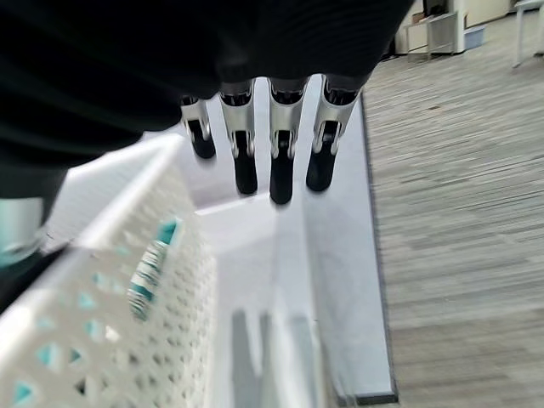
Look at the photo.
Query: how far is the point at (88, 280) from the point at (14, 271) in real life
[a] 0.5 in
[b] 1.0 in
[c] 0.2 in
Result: b
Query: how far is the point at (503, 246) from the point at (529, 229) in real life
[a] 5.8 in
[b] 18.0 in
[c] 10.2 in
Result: a
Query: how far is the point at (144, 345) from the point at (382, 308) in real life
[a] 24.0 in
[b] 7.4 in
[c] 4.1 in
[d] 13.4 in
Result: b
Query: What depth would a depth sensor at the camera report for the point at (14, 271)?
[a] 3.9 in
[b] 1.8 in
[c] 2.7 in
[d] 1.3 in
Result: a
